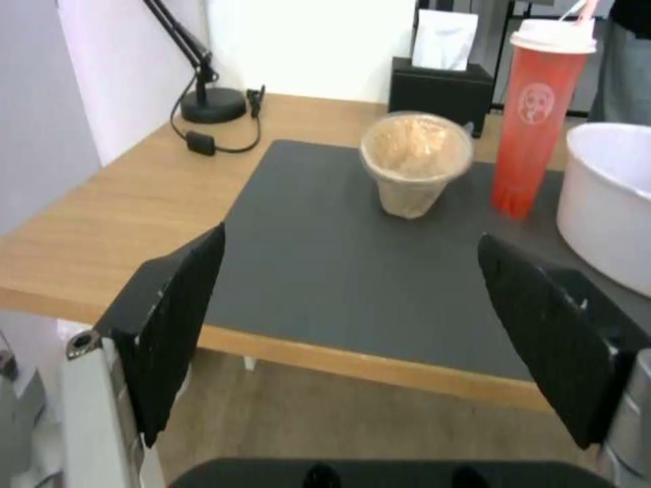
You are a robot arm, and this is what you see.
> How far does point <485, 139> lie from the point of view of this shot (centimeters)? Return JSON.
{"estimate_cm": 68.7}
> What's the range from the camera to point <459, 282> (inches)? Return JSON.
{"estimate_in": 14.1}
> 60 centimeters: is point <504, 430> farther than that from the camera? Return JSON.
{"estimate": true}
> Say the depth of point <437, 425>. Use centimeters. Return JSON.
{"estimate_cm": 115.0}
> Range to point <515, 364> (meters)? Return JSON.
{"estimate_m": 0.284}
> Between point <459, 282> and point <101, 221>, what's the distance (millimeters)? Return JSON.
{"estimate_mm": 450}
